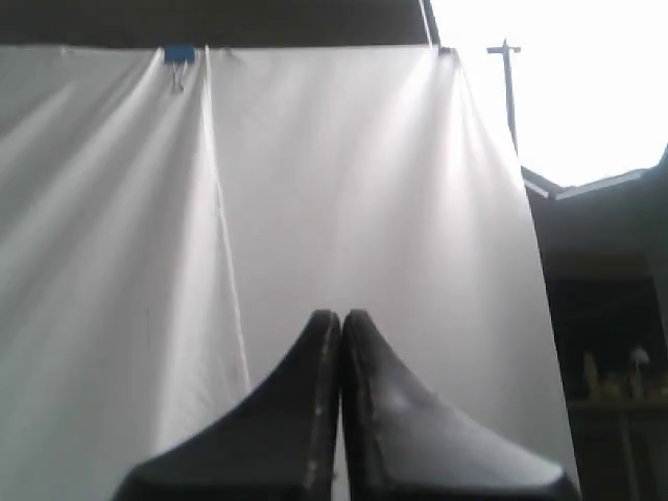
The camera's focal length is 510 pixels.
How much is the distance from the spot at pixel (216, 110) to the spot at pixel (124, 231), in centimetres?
26.4 cm
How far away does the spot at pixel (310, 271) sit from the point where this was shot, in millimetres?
820 mm
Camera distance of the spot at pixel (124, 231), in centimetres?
82.2 cm
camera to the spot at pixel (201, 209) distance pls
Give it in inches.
33.1 in
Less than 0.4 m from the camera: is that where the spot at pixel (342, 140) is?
no
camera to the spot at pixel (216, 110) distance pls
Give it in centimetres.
91.2 cm
